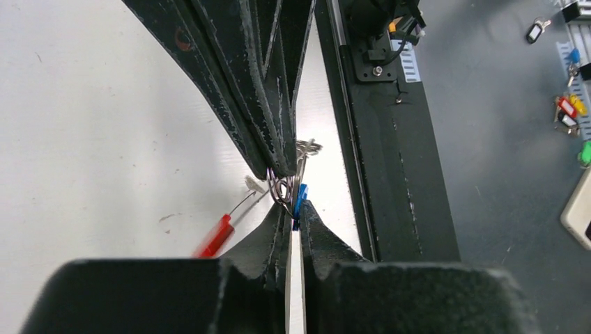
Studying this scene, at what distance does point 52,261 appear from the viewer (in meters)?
0.313

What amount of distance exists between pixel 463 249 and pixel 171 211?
0.410 m

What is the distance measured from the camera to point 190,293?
31mm

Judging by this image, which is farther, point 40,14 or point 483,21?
point 483,21

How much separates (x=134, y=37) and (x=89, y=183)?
0.186 meters

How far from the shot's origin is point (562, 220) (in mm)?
504

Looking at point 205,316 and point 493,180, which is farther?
point 493,180

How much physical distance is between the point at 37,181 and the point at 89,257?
99mm

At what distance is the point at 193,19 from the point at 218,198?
0.997 feet

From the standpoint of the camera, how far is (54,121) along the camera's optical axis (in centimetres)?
33.5

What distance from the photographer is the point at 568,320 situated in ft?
1.553

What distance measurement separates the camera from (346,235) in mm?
400

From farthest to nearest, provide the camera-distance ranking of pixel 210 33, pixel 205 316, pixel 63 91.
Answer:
1. pixel 63 91
2. pixel 210 33
3. pixel 205 316

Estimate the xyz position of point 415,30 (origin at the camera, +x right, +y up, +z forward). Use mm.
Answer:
(189, 227, 491)

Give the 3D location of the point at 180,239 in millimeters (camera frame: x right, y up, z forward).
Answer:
(-138, -80, 348)

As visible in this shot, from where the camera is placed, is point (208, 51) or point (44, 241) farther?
point (44, 241)

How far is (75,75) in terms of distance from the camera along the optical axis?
0.348 m

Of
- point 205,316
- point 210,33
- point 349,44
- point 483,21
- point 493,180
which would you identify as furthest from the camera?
point 483,21

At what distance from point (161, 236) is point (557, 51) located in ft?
2.479

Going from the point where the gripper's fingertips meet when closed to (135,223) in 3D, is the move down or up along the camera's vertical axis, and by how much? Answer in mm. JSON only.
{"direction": "down", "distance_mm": 42}

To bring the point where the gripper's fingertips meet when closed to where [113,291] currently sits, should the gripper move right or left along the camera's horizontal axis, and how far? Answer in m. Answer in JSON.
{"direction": "left", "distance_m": 0.018}

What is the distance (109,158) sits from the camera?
1.124ft

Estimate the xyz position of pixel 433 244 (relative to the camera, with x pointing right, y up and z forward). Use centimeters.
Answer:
(19.3, -10.7, 43.2)

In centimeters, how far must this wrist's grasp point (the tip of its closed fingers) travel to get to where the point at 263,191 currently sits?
23.7

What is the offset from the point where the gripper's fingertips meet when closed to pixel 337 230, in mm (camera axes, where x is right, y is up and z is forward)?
(52, -62, 249)

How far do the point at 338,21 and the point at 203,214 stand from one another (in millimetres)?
343

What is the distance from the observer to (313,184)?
1.317 feet
